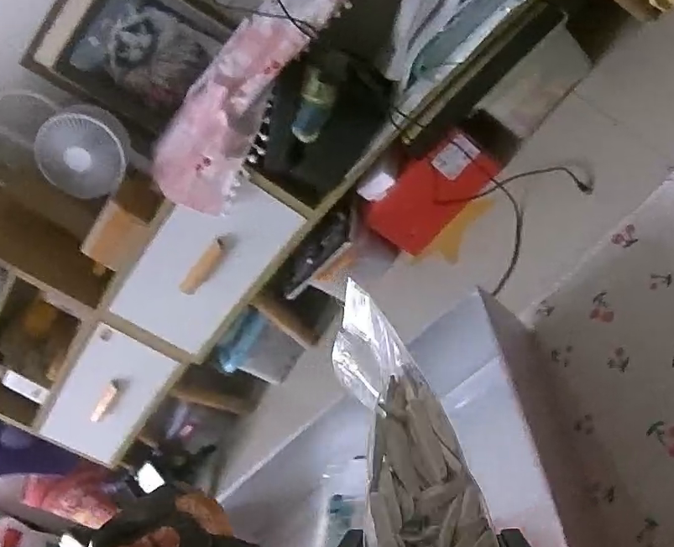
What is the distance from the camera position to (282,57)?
89.2 cm

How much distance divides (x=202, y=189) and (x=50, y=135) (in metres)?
0.330

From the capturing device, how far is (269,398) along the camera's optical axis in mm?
1266

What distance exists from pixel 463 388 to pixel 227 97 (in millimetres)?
746

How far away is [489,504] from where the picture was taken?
0.263 m

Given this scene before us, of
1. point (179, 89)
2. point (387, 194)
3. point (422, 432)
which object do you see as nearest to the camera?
point (422, 432)

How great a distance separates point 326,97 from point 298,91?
0.144 feet

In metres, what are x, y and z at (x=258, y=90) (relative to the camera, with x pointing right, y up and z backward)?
(-0.123, 0.278, -0.916)

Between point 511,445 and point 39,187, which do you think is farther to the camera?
point 39,187

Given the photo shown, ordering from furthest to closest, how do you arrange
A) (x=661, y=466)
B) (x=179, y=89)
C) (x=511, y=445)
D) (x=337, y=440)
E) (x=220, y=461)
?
1. (x=220, y=461)
2. (x=179, y=89)
3. (x=337, y=440)
4. (x=511, y=445)
5. (x=661, y=466)

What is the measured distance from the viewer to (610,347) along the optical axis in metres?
0.257

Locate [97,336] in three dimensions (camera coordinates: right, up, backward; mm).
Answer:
(-453, -102, -1122)

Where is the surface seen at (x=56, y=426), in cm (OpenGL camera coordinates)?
(-61.3, -29.8, -122.8)

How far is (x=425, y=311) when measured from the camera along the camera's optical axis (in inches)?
38.78

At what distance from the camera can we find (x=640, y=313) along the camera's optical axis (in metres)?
0.254

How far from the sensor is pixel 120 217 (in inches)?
40.11

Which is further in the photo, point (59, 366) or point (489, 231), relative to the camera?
point (59, 366)

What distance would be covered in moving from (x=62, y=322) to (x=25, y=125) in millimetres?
426

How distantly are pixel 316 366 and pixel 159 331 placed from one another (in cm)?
30.3

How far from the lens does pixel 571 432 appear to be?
0.810 ft

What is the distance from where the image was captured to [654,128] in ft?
2.545

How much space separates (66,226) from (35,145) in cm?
17.7

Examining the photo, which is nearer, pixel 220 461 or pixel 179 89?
pixel 179 89
